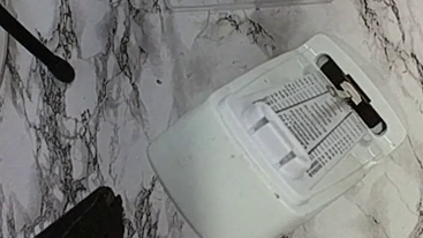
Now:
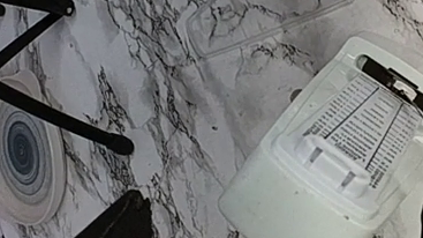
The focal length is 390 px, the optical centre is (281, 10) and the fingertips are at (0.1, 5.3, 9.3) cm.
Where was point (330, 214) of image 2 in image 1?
[261, 187]
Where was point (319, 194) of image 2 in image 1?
[255, 164]
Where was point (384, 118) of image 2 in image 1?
[332, 118]
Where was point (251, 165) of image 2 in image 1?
[193, 117]
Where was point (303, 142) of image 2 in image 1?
[252, 108]
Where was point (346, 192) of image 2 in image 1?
[282, 170]
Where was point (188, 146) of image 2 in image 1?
[127, 91]
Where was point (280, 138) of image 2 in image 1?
[230, 98]
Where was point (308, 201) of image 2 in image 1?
[242, 168]
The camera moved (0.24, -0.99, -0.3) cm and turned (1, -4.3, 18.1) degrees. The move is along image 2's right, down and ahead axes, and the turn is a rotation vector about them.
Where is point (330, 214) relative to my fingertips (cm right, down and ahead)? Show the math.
Same point in image 1: (261, 187)
Lens distortion: too large to triangulate
Depth ≈ 8.7 cm
Right of the camera ≈ 1.2 cm
Down from the camera ≈ 5.0 cm
From the fingertips = (right, down, depth) - fingertips = (1.2, 5.0, 8.7) - (0.1, 5.3, 9.3) = (1.1, -0.3, -0.6) cm
Between the fingers? yes
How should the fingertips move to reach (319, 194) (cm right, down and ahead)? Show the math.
Same point in image 1: (255, 164)
Lens distortion: too large to triangulate
Depth ≈ 8.8 cm
Right of the camera ≈ 0.9 cm
Down from the camera ≈ 4.5 cm
From the fingertips = (right, down, depth) - fingertips = (0.9, 4.5, 8.8) - (0.1, 5.3, 9.3) = (0.8, -0.8, -0.5) cm
Between the fingers? yes
